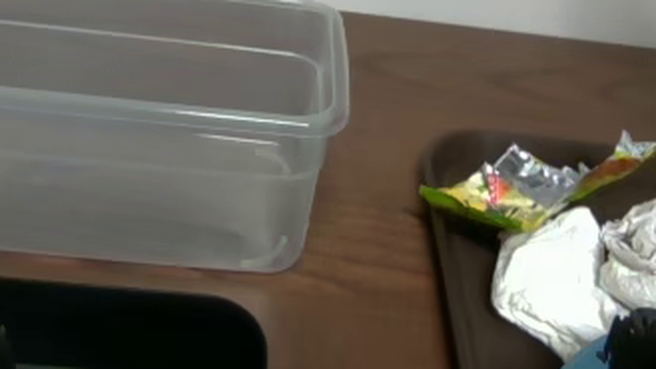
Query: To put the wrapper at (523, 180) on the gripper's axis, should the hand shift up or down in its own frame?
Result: down
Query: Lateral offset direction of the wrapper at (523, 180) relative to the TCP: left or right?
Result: right
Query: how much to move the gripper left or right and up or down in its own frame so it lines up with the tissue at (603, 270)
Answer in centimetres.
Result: right 14.7cm / down 13.6cm
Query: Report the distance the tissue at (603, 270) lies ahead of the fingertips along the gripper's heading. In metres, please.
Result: approximately 0.183m
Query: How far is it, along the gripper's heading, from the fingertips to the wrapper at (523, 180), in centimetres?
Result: approximately 25.9cm
